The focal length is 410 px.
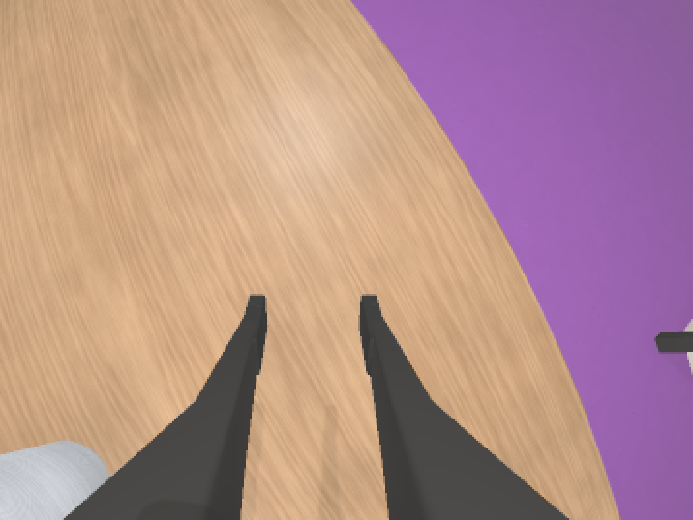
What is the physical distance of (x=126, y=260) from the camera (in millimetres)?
197

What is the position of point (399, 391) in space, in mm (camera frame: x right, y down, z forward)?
(12, 28, 85)

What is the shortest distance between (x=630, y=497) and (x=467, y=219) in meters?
1.428

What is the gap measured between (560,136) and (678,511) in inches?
58.78

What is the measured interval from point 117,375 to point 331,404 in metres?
0.114

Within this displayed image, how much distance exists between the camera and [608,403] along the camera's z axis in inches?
40.43

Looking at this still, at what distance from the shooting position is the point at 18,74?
7.92 inches

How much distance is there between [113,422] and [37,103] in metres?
0.205

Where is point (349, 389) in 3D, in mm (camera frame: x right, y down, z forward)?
(2, 67, 205)

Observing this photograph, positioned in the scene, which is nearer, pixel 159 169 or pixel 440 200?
pixel 159 169

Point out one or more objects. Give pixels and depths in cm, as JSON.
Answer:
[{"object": "cup", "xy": [10, 503], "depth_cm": 9.0}]

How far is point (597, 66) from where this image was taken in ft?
4.068

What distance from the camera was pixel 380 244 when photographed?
22.0 cm

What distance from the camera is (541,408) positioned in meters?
0.219

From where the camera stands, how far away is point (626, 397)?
1040 millimetres

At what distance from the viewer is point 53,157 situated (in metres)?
0.198
